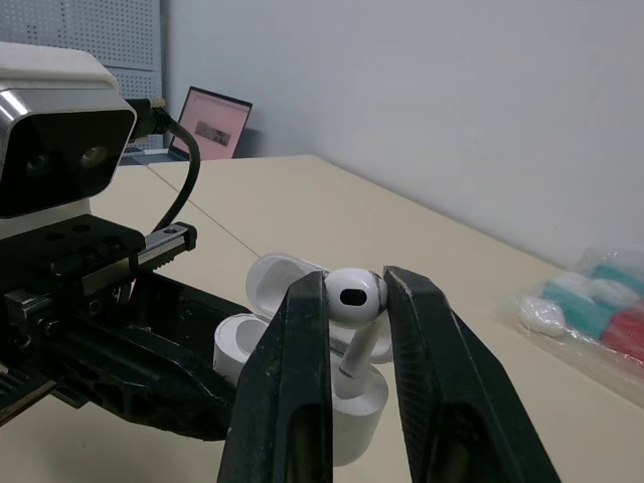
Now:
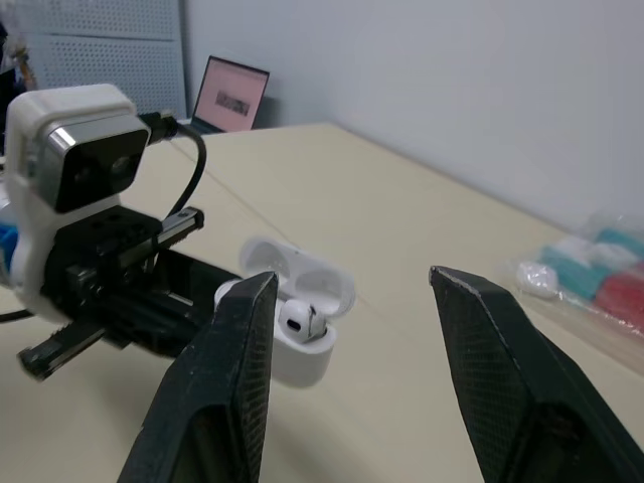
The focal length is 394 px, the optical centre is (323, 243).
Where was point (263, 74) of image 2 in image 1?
[245, 106]
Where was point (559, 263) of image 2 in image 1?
[566, 299]
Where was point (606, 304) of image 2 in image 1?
[620, 343]
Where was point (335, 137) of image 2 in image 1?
[321, 168]
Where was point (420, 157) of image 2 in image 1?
[407, 191]
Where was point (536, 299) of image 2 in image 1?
[547, 337]
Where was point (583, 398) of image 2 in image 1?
on the gripper
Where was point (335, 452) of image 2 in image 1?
out of view
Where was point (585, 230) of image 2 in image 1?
[580, 266]
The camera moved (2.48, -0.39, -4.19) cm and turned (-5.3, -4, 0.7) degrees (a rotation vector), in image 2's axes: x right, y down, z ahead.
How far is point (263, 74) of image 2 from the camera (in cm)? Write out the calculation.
In image 1: (245, 106)
Lens distortion: small
Corrected for the turn = (245, 106) rotated by (5.3, 4, -0.7) degrees = (269, 66)
Parallax in y = 66 - 74 = -8 px, too small to triangulate
Estimated depth ≈ 111.2 cm
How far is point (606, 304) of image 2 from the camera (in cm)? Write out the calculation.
In image 1: (620, 343)
Lens distortion: small
Corrected for the turn = (620, 343) rotated by (5.3, 4, -0.7) degrees = (660, 306)
Parallax in x = 660 - 606 = 54 px
Pixels from centre = 660 - 323 = 337 px
Depth = (focal length · move right - pixels from centre · move ahead) / parallax = (394 · 2.48 - 337 · (-4.19)) / 54 = (977.12 - (-1412.03)) / 54 = 2389.15 / 54 = 44.2 cm
